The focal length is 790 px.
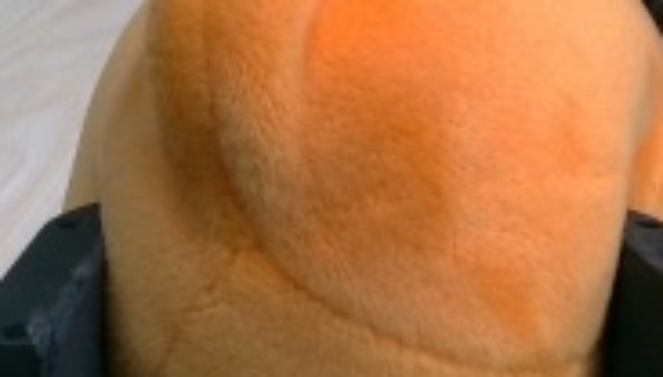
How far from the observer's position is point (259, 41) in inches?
2.95

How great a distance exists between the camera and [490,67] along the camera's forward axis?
7.7 cm

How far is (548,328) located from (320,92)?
0.03 meters

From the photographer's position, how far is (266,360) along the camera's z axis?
0.08 meters

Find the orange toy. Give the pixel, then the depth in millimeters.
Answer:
(382,241), 75 millimeters

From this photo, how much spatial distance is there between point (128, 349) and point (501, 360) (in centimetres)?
3.8

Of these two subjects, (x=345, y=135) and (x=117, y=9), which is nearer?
(x=345, y=135)

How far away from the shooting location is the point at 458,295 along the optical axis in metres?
0.07

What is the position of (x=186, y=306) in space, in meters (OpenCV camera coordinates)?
(-0.015, 0.012, 0.077)

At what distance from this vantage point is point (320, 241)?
7.5cm

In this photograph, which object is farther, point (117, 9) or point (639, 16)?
point (117, 9)

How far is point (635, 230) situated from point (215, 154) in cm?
4.8

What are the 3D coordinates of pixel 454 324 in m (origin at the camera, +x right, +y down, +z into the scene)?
(0.011, 0.013, 0.075)

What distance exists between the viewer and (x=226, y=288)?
0.250 ft

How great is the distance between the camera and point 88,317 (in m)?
0.08

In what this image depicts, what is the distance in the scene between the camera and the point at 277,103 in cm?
7.5

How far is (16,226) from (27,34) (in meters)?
0.08

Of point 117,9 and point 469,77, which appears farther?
point 117,9
